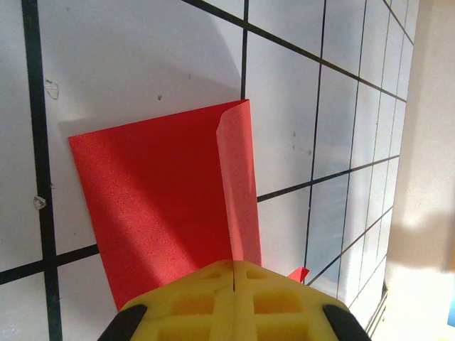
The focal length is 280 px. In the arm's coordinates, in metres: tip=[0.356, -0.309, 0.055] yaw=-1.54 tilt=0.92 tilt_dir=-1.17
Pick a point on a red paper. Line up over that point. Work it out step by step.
Red paper: pixel (168, 180)
Where the gripper would land: (154, 242)
Gap right in the picture: about 0.009 m
Gap up in the picture: about 0.026 m
Picture right, in the arm's axes = (cos(yaw), sin(yaw)) = (cos(-1.54), sin(-1.54)) = (0.031, -1.000)
Picture up, in the arm's axes = (-sin(yaw), cos(yaw)) = (1.000, 0.031)
Move = gap right * picture right + gap up * picture up = 0.009 * (0.031, -1.000) + 0.026 * (1.000, 0.031) = (0.026, -0.008) m
Target = tip + move = (0.356, -0.309) + (0.026, -0.008) = (0.382, -0.317) m
Distance to move = sqrt(0.026^2 + (-0.008)^2) = 0.027 m
Already lined up (within 0.02 m)? 0.027 >= 0.02, so no
